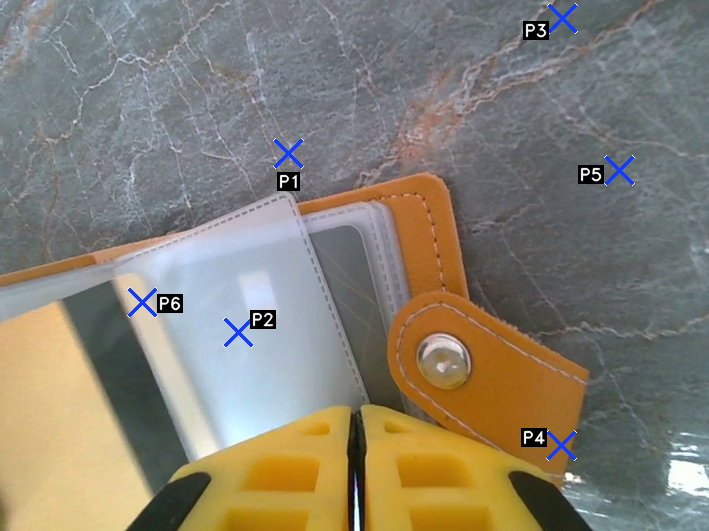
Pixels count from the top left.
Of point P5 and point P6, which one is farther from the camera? point P6
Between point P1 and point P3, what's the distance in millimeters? 59
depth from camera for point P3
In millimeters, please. 73
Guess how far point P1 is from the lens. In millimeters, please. 97
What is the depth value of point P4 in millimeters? 69
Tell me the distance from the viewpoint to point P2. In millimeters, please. 98
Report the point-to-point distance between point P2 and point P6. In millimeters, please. 29
